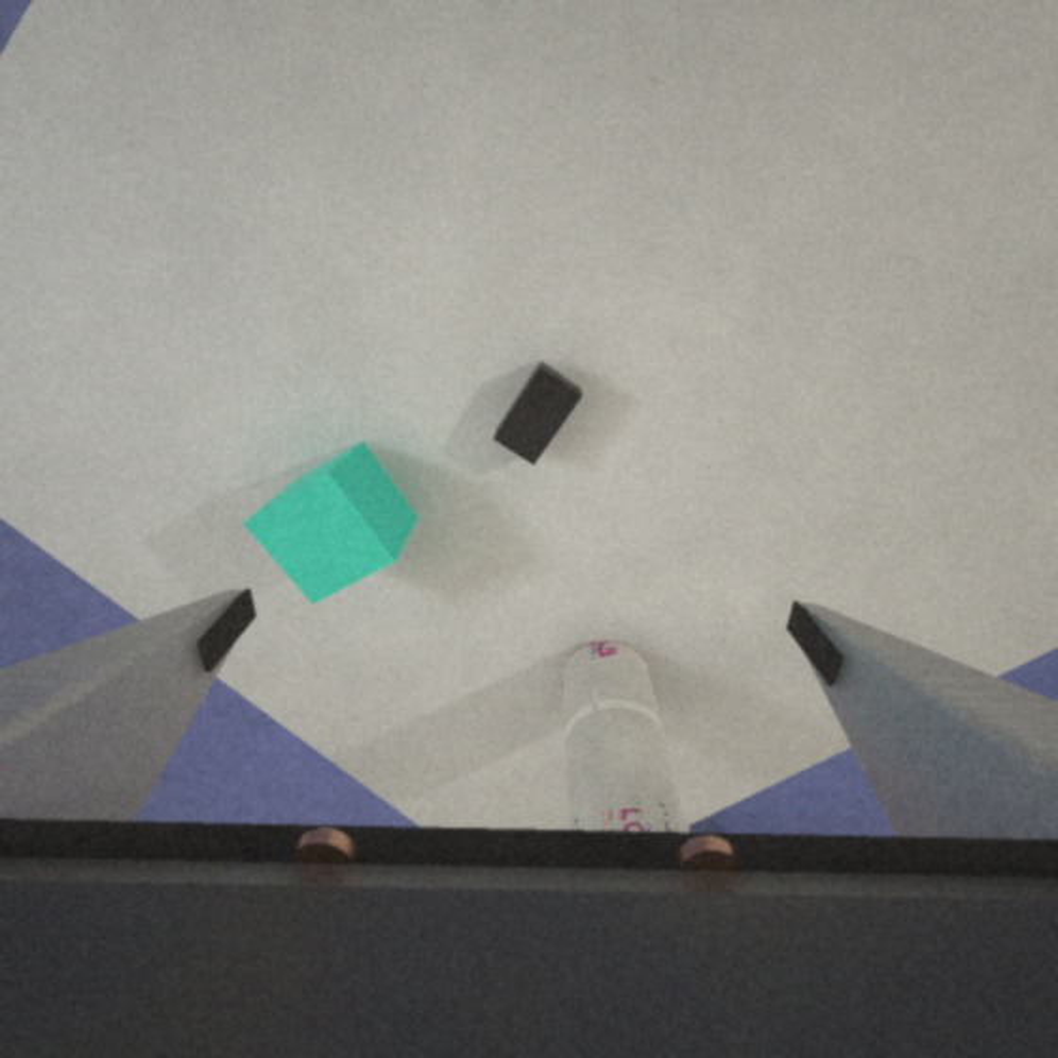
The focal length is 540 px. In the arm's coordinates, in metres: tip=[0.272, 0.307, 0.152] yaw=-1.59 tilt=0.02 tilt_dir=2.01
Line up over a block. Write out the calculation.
Block: at (537, 412)
Spot straight below the gripper: (534, 418)
Gap right in the picture ~ 0.001 m
Gap up in the picture ~ 0.003 m
Picture right, in the arm's axes = (cos(yaw), sin(yaw)) = (cos(-1.59), sin(-1.59)) = (-0.019, -1.000)
Picture up, in the arm's axes = (-sin(yaw), cos(yaw)) = (1.000, -0.019)
Move = gap right * picture right + gap up * picture up = 0.001 * (-0.019, -1.000) + 0.003 * (1.000, -0.019) = (0.003, -0.001) m
Goal = tip + move = (0.272, 0.307) + (0.003, -0.001) = (0.275, 0.306) m
Distance to move = sqrt(0.003**2 + (-0.001)**2) = 0.003 m
Lined up before moving (within 0.02 m)? 0.003 < 0.02, so yes
